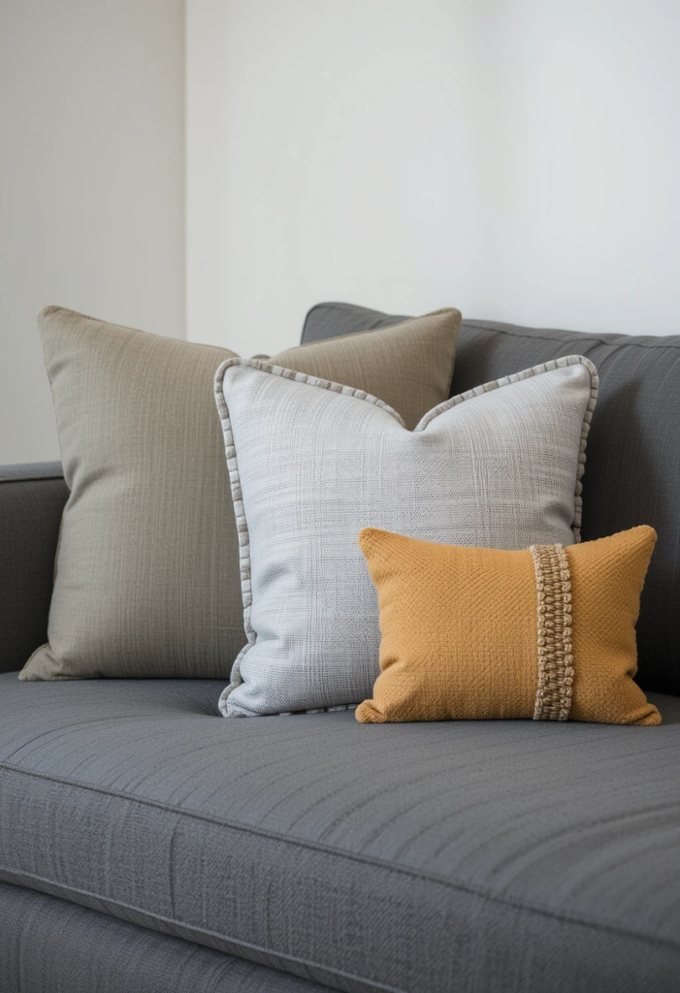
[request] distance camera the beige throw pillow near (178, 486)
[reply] Around 226.3 centimetres
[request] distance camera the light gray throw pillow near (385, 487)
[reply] Around 206.9 centimetres
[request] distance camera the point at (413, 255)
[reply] Around 301.5 centimetres
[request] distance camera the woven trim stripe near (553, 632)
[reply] Around 191.0 centimetres
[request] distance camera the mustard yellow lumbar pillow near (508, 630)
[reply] Around 190.5 centimetres
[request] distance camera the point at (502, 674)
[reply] Around 190.0 centimetres
